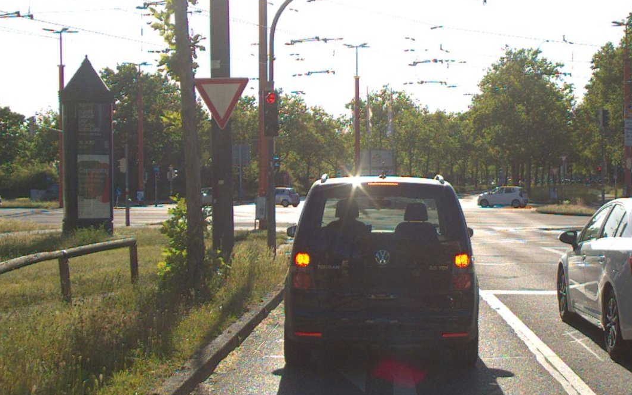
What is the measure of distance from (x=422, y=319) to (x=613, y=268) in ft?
7.40

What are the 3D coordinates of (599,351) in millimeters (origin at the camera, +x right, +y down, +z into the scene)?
(2732, 1416, 9153)

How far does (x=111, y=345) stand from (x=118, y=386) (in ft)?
3.82

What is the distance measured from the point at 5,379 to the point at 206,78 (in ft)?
28.8

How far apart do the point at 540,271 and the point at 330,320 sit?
1121cm

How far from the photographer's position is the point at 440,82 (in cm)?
3613

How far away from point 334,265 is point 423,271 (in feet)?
2.46

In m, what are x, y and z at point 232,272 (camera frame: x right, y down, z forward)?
(-1.18, 1.02, 13.87)

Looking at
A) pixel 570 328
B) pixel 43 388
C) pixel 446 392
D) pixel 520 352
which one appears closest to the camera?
pixel 43 388

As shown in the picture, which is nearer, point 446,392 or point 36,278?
point 446,392

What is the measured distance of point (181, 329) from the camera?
9043 millimetres

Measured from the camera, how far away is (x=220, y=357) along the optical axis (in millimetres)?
8428

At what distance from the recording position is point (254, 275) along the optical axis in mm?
13185

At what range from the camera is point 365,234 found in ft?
31.9

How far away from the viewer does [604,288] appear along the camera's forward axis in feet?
30.6

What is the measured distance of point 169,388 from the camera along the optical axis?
6918 mm

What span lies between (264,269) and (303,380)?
20.9 ft

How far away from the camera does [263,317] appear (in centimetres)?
1122

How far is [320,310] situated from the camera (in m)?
7.99

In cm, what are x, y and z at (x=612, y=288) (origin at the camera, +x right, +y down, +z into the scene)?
(288, 85, 919)

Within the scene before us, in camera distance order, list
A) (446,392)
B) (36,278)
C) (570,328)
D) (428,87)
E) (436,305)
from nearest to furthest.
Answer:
(446,392), (436,305), (570,328), (36,278), (428,87)

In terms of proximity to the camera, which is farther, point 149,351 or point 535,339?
point 535,339

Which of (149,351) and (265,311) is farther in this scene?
(265,311)
